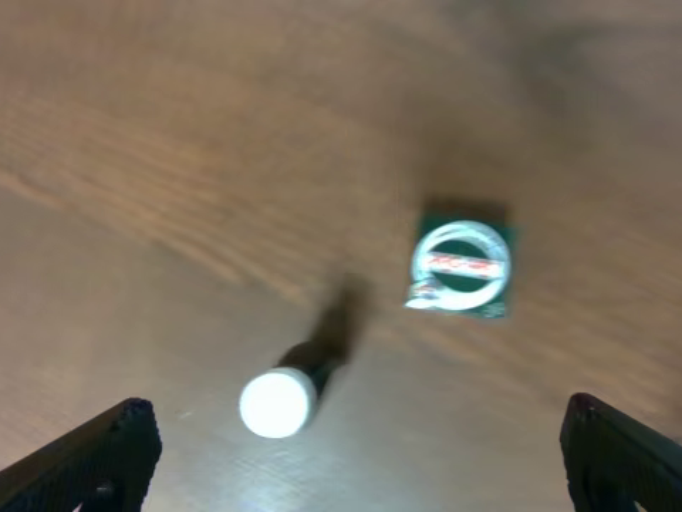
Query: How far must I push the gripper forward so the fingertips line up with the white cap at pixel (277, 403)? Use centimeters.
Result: It's 9.1 centimeters.
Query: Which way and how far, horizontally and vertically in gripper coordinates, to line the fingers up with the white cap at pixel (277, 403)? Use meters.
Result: Shift 0.032 meters left and 0.082 meters down.
